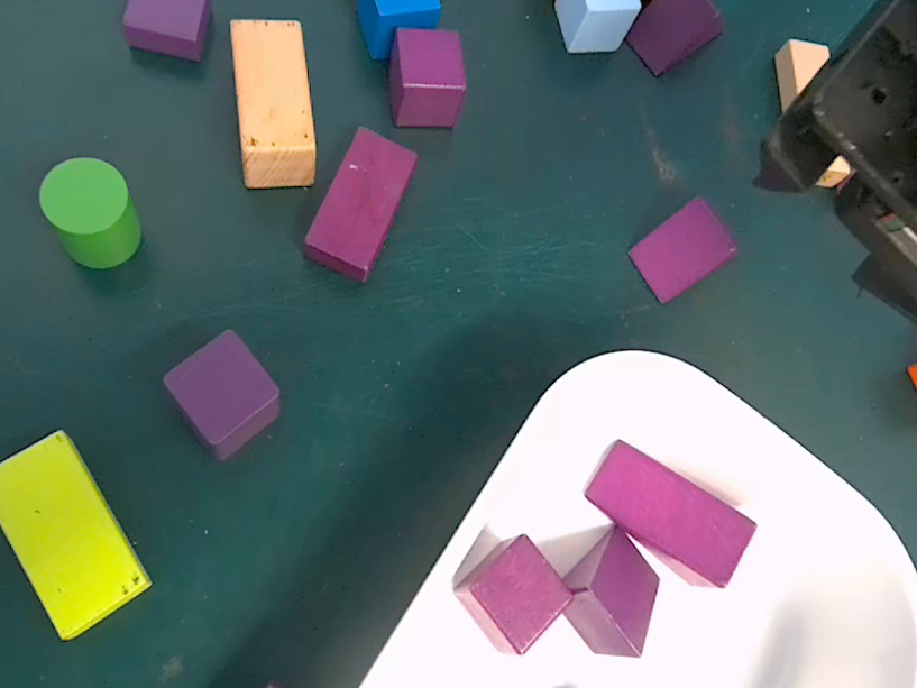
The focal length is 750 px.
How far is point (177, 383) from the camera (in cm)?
26.1
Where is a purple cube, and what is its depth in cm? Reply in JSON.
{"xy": [223, 391], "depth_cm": 26.3}
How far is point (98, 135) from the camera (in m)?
0.311
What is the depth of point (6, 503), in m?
0.249
